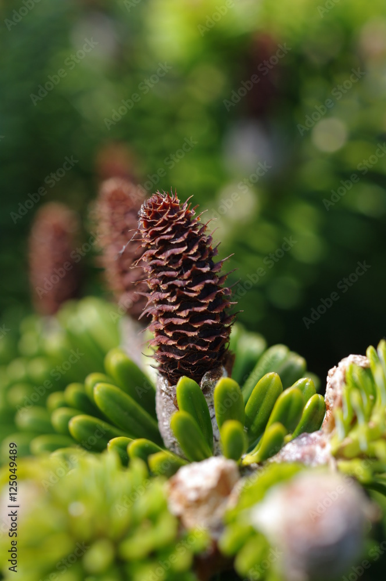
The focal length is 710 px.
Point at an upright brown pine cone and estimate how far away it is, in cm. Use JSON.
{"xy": [183, 289], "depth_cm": 10.7}
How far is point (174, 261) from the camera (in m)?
0.107
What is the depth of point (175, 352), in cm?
11.0
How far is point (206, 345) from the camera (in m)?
0.109
